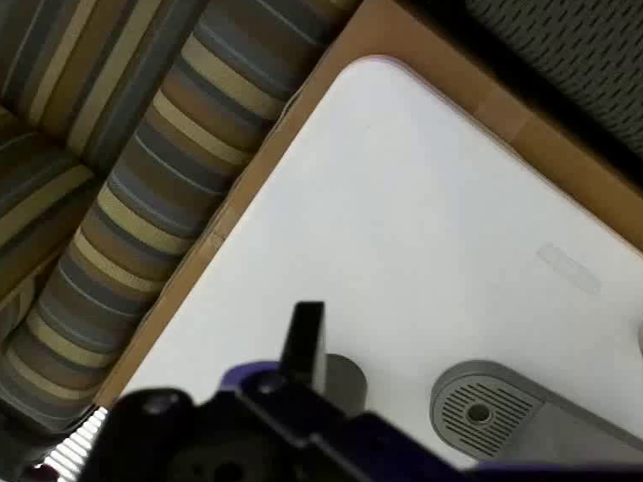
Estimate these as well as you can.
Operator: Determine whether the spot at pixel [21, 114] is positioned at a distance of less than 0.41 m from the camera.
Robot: no
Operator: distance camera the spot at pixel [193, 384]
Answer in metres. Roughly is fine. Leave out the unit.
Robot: 0.76
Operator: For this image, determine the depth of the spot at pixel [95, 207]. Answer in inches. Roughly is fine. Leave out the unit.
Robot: 31
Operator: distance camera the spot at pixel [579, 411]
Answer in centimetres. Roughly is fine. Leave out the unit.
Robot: 64
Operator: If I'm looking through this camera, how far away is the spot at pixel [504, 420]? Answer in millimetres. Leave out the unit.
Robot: 646
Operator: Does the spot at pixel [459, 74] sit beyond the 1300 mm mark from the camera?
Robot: no
